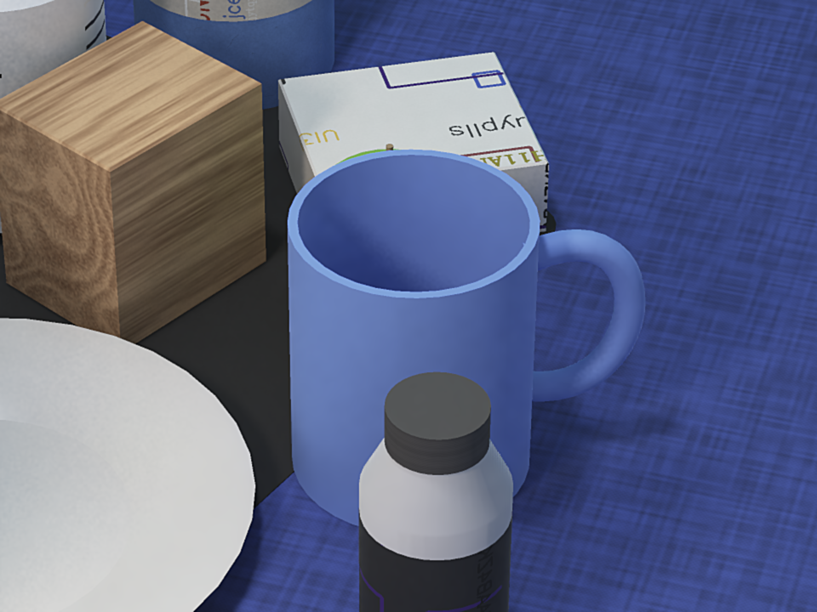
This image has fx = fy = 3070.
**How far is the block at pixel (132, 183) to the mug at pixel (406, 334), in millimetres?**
132 mm.

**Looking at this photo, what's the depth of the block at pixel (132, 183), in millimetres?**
997 mm.

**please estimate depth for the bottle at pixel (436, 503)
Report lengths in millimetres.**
862 mm.

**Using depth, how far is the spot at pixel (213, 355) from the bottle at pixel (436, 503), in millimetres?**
189 mm.

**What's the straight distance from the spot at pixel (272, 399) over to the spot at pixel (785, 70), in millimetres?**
276 mm.

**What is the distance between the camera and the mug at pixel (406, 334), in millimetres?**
913 mm.

